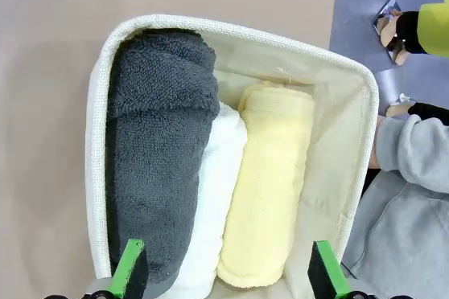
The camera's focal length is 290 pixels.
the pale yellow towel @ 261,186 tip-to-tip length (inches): 8.0
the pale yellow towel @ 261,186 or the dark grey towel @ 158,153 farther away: pale yellow towel
